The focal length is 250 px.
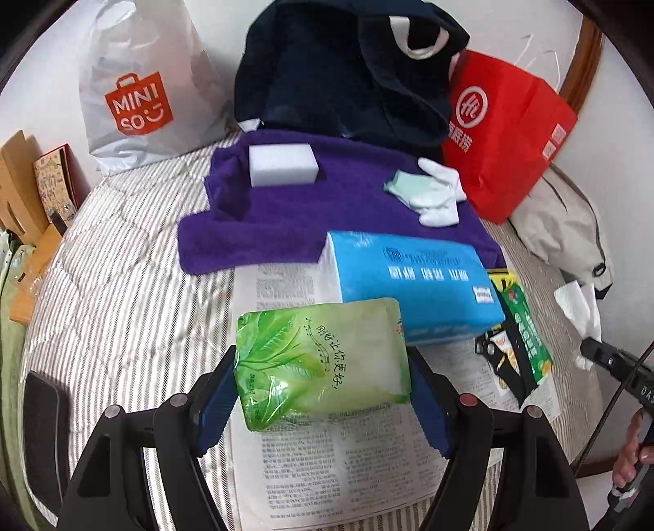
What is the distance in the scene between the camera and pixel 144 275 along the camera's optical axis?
20.2 cm

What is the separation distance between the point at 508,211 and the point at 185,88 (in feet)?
1.78

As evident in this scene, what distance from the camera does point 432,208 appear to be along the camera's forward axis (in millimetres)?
306

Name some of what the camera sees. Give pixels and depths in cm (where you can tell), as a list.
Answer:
- navy bag (347,69): 30.0 cm
- newspaper (347,470): 14.4 cm
- white sponge block (283,164): 27.0 cm
- red paper bag (506,130): 23.8 cm
- green tissue pack (320,359): 9.6 cm
- dark phone (43,413)

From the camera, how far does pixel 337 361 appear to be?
9.6cm

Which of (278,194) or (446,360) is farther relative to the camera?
(278,194)

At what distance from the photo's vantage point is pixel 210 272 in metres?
0.22

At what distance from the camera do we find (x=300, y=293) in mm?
224

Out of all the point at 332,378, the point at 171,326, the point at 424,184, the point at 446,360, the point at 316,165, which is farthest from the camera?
the point at 424,184

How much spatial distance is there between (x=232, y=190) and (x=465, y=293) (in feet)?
0.80

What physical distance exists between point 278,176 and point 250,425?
0.27 m

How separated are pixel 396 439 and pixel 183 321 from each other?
198mm

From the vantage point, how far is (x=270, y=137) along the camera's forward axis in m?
0.31

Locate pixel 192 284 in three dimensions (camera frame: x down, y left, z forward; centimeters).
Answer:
(0.0, 12.0, 20.8)

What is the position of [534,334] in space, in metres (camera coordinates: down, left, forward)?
(0.060, -0.253, 0.218)

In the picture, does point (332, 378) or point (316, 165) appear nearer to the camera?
point (332, 378)

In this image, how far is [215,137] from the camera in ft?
1.11

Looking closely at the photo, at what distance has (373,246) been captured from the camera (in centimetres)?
18.7
